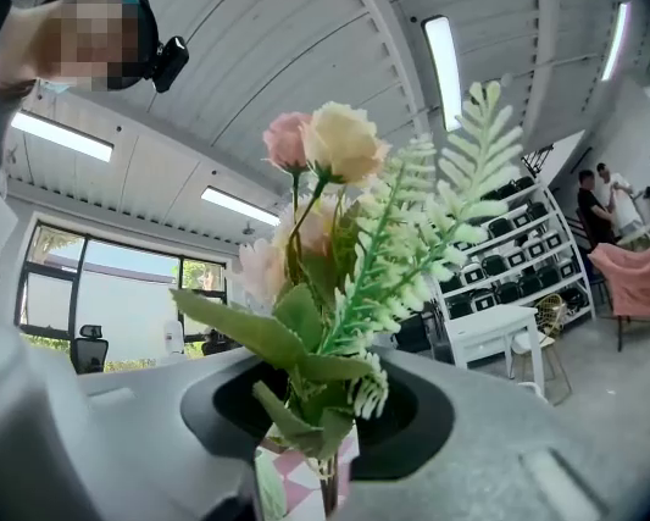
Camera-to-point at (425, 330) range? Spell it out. Two hundred forty centimetres
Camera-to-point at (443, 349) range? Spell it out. Two hundred twenty-four centimetres
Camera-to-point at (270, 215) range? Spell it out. Two hundred thirty-six centimetres
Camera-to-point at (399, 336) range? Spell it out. Two hundred fifty-five centimetres
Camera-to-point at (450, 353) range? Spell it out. Two hundred seventeen centimetres
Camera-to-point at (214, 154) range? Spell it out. One hundred fifty-six centimetres
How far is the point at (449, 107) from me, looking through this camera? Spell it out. One hundred twenty-two centimetres
